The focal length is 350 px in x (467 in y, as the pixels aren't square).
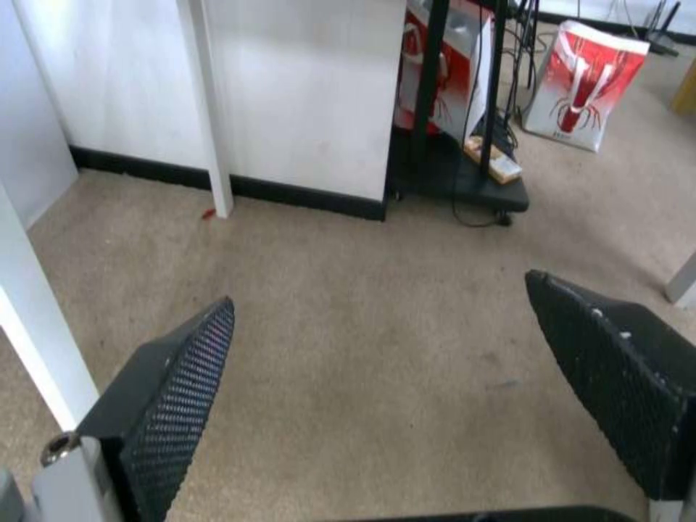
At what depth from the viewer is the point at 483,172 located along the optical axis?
3.398 feet

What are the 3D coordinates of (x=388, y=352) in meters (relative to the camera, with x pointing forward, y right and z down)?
(0.746, 0.087, 0.134)

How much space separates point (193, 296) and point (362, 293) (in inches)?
15.03

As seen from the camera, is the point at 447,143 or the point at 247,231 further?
the point at 447,143

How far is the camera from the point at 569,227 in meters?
1.074

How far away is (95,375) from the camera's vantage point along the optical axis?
0.657 m

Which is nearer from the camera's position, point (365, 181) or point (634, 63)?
point (365, 181)

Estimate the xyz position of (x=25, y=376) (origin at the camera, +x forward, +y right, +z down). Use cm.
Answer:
(64.6, -59.8, 15.0)

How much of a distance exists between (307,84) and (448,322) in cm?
53.2

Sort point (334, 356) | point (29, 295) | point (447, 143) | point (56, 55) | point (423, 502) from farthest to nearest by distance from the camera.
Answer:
point (447, 143)
point (56, 55)
point (334, 356)
point (423, 502)
point (29, 295)

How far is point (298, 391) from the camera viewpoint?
2.213 feet

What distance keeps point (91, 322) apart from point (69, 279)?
129mm

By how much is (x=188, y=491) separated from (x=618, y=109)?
82.86 inches

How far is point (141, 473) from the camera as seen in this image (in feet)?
0.244

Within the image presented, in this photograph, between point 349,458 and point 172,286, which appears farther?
point 172,286

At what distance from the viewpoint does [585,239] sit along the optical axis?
3.432 feet

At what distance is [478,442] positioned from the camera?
64.9 centimetres

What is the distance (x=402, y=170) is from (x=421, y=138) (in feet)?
0.276

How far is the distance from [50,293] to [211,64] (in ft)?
1.783

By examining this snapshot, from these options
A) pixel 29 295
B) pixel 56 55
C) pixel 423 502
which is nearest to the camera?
pixel 29 295

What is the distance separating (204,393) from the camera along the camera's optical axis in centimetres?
10.1

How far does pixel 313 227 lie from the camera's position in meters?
0.958

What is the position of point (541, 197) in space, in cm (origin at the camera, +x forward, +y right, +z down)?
(115.6, 64.2, -17.6)
